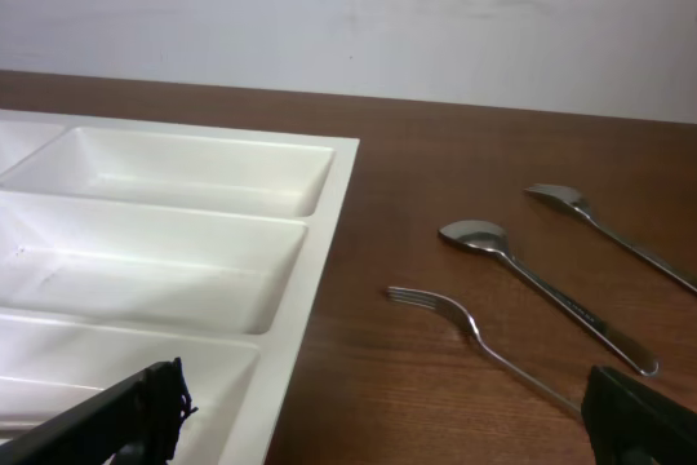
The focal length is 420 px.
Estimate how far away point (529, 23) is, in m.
0.52
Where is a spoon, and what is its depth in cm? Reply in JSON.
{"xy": [475, 234], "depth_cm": 35.5}
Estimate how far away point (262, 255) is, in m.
0.31
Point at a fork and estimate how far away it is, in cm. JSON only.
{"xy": [567, 199], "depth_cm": 39.7}
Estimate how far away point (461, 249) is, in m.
0.35
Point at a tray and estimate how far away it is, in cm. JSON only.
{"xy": [154, 230], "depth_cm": 31.0}
